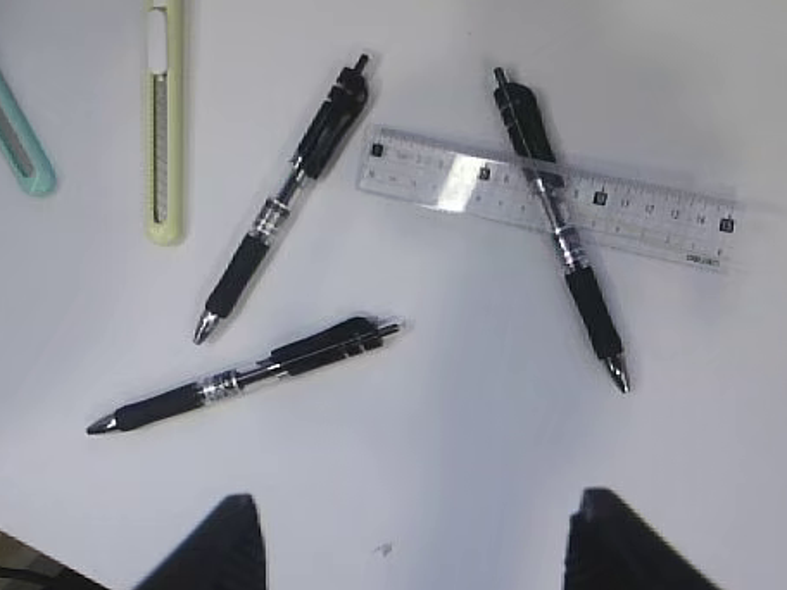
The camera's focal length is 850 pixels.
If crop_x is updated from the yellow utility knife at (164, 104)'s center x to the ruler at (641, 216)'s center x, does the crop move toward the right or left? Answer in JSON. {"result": "right"}
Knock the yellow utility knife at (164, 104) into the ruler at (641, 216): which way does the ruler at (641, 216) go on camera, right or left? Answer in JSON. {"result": "right"}
